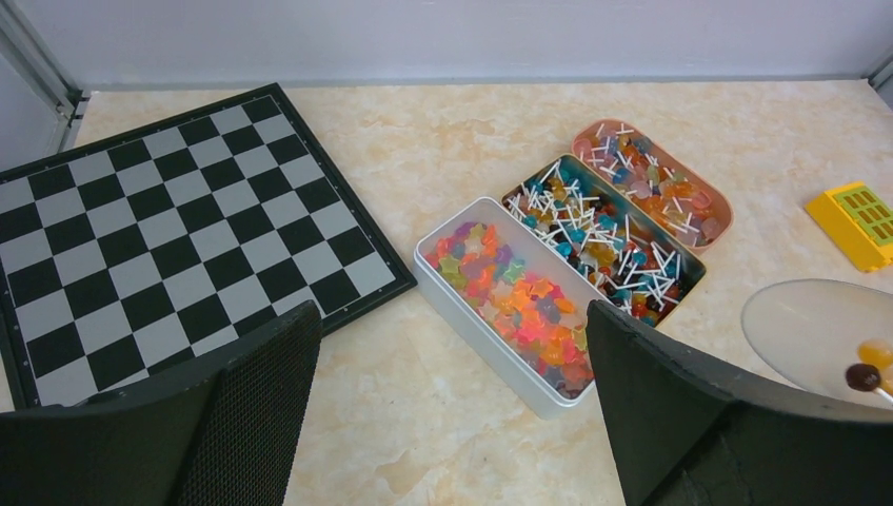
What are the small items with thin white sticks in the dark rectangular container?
They appear to be miniature lollipops.
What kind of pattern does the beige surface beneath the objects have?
A mottled, marble-like pattern
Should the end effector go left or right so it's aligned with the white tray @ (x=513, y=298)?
right
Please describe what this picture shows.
The picture shows a gripper's two dark jaws above a beige marbled surface holding a checkerboard, containers of colourful candy-like pieces, a yellow object and part of a pale, translucent dish.
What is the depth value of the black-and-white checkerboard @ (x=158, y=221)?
17.1 inches
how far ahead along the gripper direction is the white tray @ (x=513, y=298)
6.6 inches
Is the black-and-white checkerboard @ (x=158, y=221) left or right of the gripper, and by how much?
left 11.2 inches
